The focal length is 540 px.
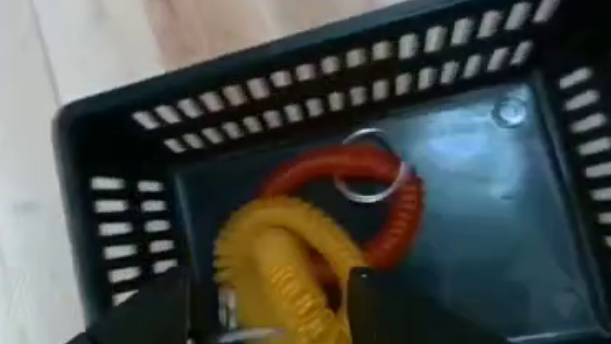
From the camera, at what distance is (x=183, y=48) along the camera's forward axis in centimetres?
19.8

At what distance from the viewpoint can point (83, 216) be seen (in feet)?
0.46

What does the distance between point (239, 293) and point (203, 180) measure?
0.152 ft

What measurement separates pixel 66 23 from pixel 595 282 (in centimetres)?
20.5

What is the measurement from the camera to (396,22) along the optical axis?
13.7 centimetres

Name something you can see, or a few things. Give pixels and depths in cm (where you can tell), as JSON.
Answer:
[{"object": "key ring", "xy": [358, 196]}, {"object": "black bin", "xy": [351, 38], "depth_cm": 14.0}]

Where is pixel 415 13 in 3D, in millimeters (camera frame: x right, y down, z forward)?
(26, -38, 136)

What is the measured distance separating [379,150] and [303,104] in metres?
0.03

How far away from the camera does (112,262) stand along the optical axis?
5.74 inches

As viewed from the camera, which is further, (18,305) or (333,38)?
(18,305)

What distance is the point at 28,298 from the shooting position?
192mm

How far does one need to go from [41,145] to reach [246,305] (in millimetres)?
107

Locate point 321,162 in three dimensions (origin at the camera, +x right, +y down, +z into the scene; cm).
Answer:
(0.5, -0.3, 17.7)

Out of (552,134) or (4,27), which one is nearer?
(552,134)

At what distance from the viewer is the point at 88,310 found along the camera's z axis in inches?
5.33

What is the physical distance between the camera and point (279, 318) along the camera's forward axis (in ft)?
0.48

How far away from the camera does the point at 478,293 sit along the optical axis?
0.18 m

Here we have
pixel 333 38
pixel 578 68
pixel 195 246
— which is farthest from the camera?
pixel 195 246
